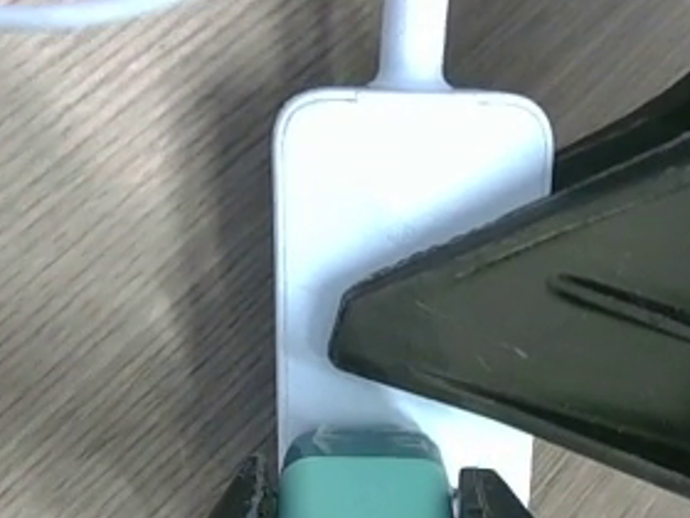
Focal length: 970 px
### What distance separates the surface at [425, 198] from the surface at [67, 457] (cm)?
7.4 centimetres.

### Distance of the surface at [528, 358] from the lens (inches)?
5.9 inches.

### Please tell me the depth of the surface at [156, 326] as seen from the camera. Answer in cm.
16.8 centimetres.

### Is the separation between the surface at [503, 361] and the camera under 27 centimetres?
Yes.

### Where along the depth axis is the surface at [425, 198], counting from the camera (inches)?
6.0 inches.

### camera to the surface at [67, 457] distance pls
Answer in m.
0.163 metres.

